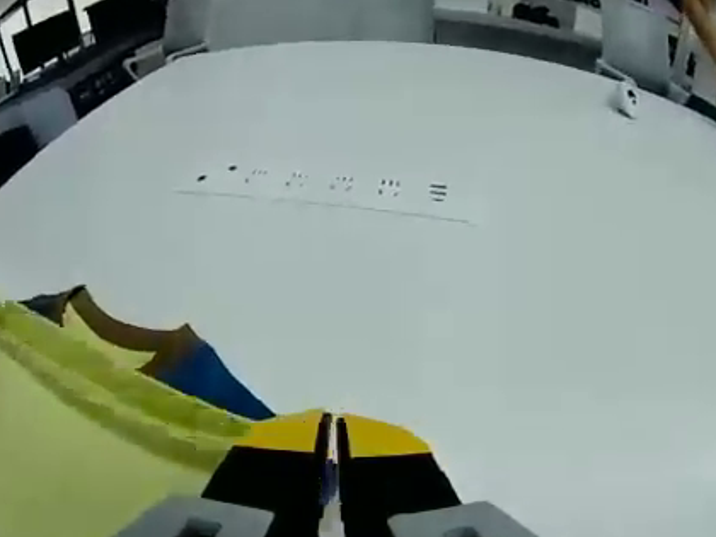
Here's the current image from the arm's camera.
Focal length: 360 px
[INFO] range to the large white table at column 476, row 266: 242 millimeters
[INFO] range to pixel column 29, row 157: 1492 millimeters
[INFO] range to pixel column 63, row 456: 137 millimeters
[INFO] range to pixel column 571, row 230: 263 millimeters
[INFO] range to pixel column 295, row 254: 254 millimeters
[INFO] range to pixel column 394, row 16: 1921 millimeters
